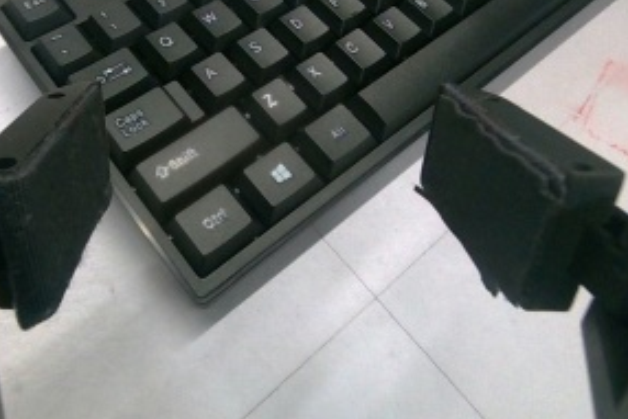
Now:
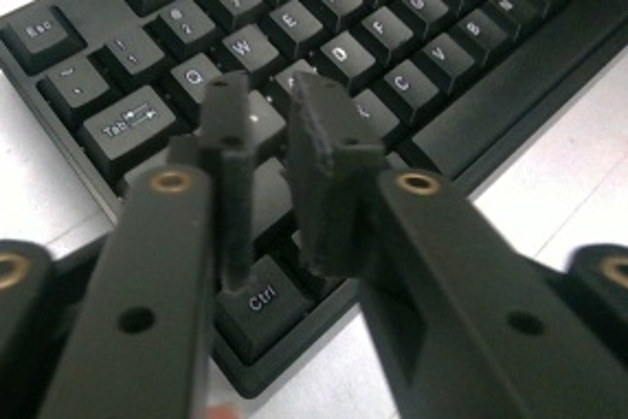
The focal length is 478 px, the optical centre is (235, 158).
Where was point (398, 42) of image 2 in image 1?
[351, 14]
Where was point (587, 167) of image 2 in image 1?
hidden
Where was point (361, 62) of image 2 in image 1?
[315, 30]
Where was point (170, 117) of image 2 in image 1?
[143, 73]
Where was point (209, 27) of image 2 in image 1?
[182, 1]
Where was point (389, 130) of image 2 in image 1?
[338, 86]
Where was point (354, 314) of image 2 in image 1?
[305, 247]
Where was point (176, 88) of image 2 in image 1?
[150, 50]
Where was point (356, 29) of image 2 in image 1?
[314, 3]
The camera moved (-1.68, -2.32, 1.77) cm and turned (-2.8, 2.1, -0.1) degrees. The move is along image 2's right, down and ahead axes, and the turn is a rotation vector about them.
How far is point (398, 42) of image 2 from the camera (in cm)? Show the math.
Match in image 1: (351, 14)
Lens distortion: small
Corrected for the turn = (351, 14) rotated by (2.8, -2.1, 0.1) degrees = (335, -10)
Parallax in x = 335 - 398 = -63 px
Pixels from centre = 335 - 235 = 100 px
Depth = (focal length × move right - pixels from centre × move ahead) / parallax = (478 × (-1.68) - 100 × 1.77) / (-63) = (-803.04 - 177) / (-63) = -980.04 / (-63) = 15.6 cm
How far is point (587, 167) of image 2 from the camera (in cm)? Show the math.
Match in image 1: hidden, so can't triangulate
Depth ≈ 16.3 cm
